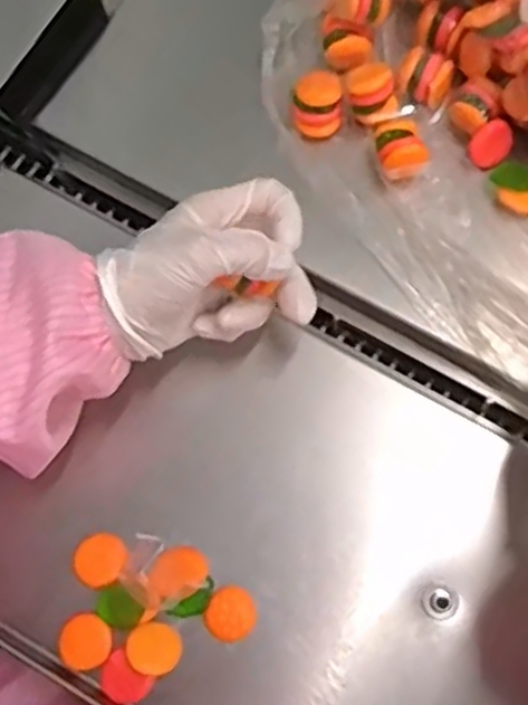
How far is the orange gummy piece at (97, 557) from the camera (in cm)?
44.2
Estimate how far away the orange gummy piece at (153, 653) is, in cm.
42.6
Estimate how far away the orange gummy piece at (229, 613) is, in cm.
43.5
